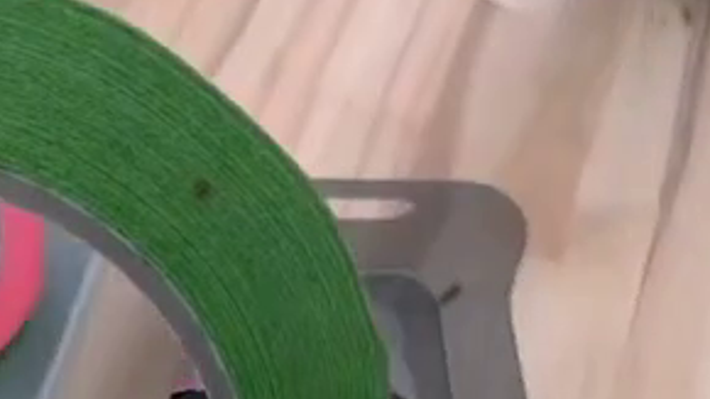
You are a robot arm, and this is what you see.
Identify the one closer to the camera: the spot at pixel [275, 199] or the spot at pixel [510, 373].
spot at pixel [275, 199]

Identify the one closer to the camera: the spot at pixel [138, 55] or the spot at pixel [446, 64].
spot at pixel [138, 55]

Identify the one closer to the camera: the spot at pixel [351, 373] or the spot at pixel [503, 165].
spot at pixel [351, 373]

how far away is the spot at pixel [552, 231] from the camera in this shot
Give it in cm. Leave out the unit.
44.7

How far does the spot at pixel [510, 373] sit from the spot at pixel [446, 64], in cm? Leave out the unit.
20.4

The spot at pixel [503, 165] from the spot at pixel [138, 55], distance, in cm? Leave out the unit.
39.1

